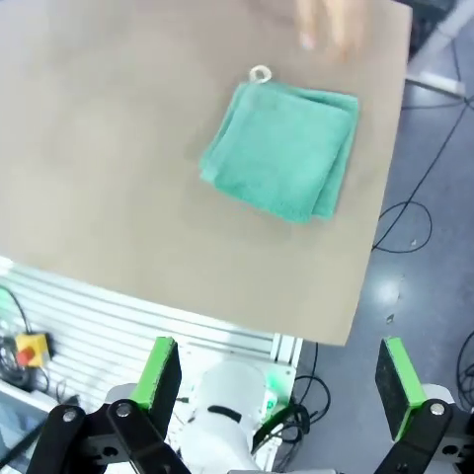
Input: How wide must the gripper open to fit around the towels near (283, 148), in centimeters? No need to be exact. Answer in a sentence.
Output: The towels near (283, 148) measures 19cm across.
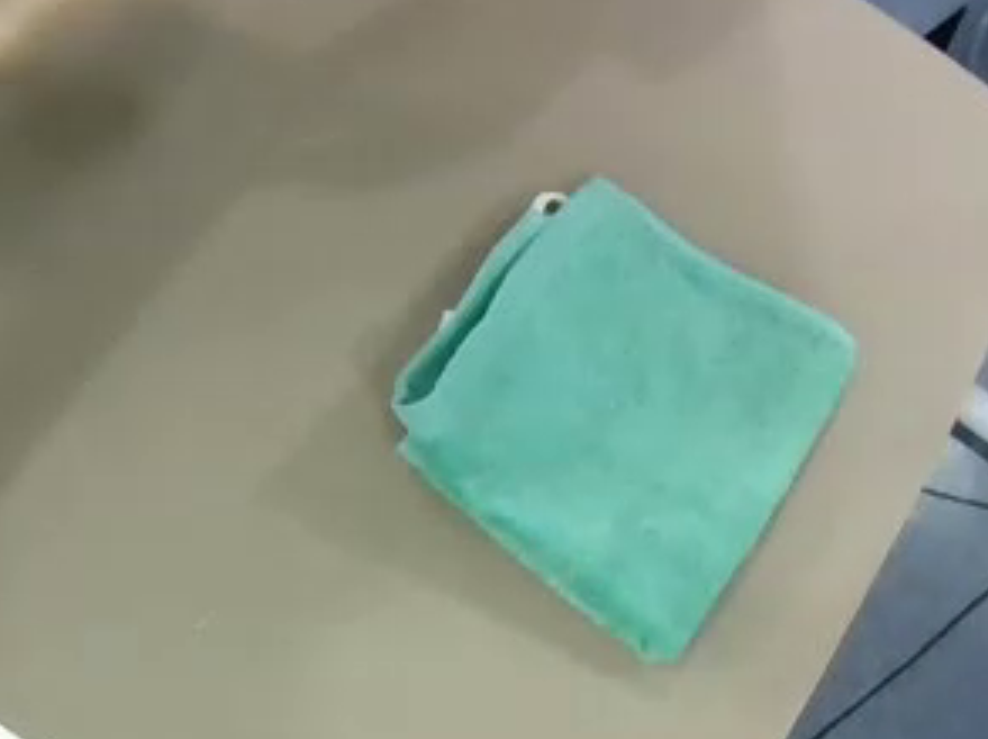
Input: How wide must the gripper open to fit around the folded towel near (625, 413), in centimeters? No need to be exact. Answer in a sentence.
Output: The folded towel near (625, 413) measures 18cm across.
